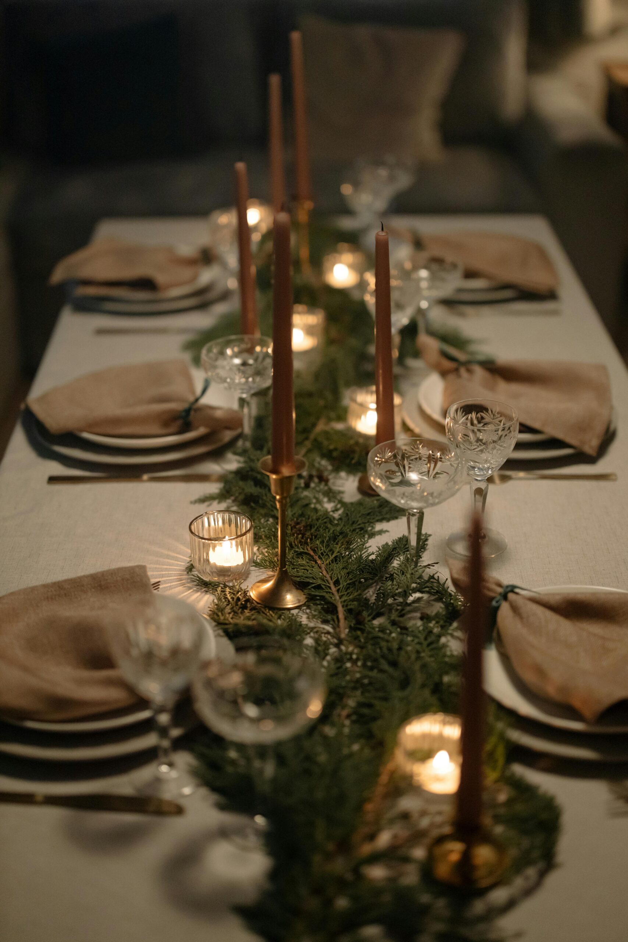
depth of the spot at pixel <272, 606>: 1.43 meters
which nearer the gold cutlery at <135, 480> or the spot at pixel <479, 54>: the gold cutlery at <135, 480>
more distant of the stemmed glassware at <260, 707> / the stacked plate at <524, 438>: the stacked plate
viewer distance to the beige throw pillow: 3.49 meters
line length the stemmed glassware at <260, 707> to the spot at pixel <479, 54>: 2.72 meters
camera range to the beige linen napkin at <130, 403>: 1.80 meters
